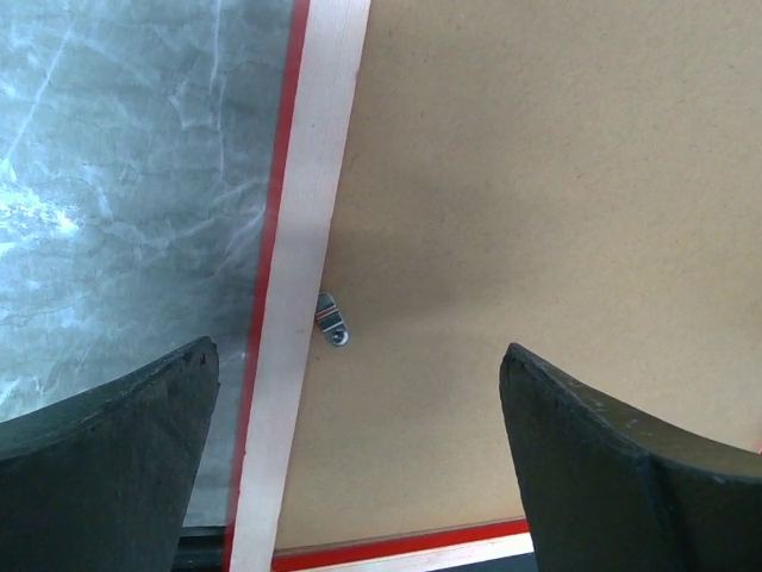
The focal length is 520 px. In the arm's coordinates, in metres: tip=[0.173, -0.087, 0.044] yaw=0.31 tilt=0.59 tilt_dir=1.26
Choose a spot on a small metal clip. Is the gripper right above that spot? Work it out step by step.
Small metal clip: at (330, 321)
Going straight down, the gripper lands at: (331, 309)
Error right in the picture ≈ 0.002 m
Error up in the picture ≈ -0.008 m
Picture right, in the arm's axes = (cos(yaw), sin(yaw)) = (cos(0.31), sin(0.31)) = (0.952, 0.305)
Picture up, in the arm's axes = (-sin(yaw), cos(yaw)) = (-0.305, 0.952)
Move = error right * picture right + error up * picture up = 0.002 * (0.952, 0.305) + (-0.008) * (-0.305, 0.952) = (0.004, -0.007) m
Goal = tip + move = (0.173, -0.087) + (0.004, -0.007) = (0.177, -0.094) m
Distance to move = sqrt(0.004^2 + (-0.007)^2) = 0.008 m
Lined up (within 0.02 m)? 0.008 < 0.02, so yes
